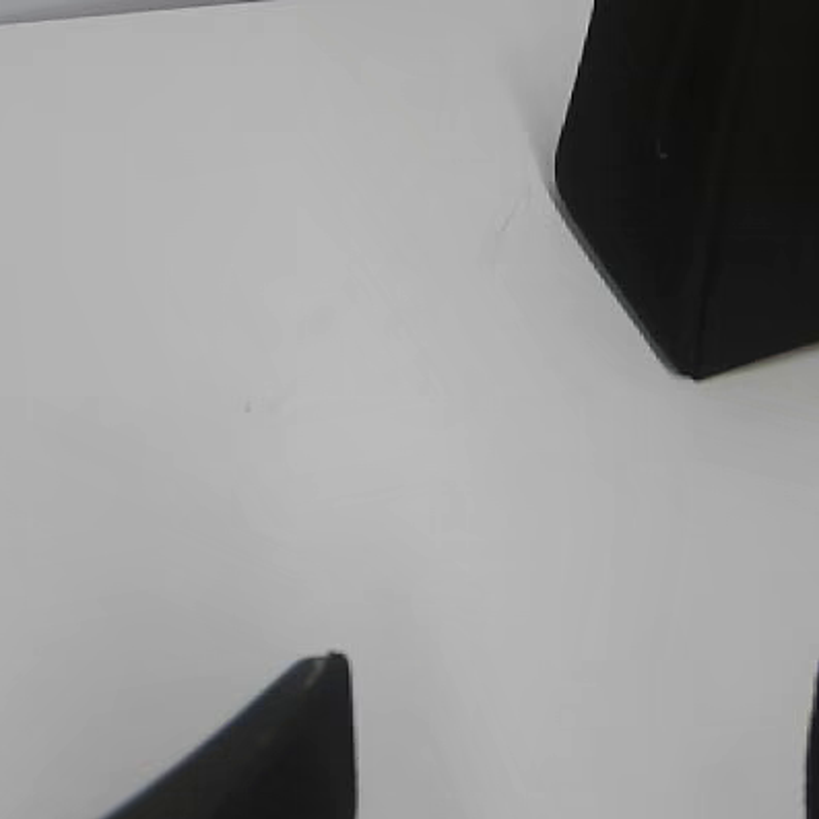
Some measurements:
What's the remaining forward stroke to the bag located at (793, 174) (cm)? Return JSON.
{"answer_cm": 32.1}
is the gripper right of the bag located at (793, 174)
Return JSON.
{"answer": false}
